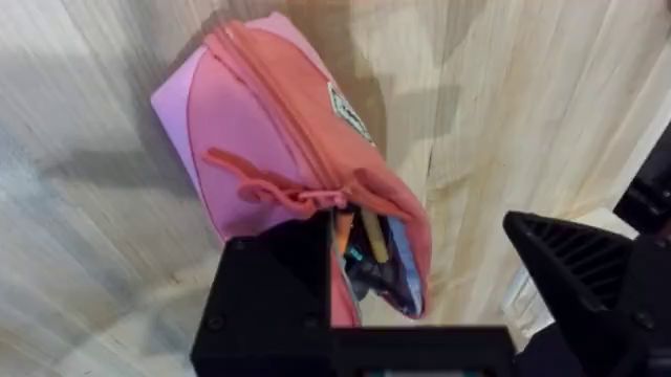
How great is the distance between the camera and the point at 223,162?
179 mm

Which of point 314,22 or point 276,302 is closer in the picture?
point 276,302

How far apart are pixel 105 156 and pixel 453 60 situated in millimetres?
212

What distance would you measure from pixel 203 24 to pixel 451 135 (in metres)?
0.19

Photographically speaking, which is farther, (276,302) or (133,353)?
(133,353)

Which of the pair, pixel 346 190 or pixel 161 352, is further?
pixel 161 352

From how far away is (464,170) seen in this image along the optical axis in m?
0.33

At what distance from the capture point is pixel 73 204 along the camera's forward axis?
207mm

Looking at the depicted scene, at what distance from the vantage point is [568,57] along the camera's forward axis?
287 millimetres

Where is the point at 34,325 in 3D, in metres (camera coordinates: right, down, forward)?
(-0.196, 0.088, 0.251)

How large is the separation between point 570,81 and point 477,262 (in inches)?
9.22

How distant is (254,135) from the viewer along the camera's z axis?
164 mm

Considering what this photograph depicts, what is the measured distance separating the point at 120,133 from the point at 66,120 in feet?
0.07

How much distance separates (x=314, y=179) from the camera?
166mm

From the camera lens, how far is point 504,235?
44.3cm

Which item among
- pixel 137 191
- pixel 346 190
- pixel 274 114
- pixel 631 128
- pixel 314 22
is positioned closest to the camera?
pixel 274 114

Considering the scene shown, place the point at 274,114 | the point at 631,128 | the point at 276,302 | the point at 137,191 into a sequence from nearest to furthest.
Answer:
the point at 276,302, the point at 274,114, the point at 137,191, the point at 631,128

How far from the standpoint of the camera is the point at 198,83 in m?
0.15

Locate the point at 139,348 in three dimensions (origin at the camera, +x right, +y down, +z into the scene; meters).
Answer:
(-0.157, 0.127, 0.312)

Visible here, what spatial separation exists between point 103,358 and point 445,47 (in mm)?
341

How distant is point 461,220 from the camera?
384 millimetres

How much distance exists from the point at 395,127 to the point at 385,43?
2.47 inches

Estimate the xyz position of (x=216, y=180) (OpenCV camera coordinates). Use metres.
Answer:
(-0.056, -0.006, 0.184)
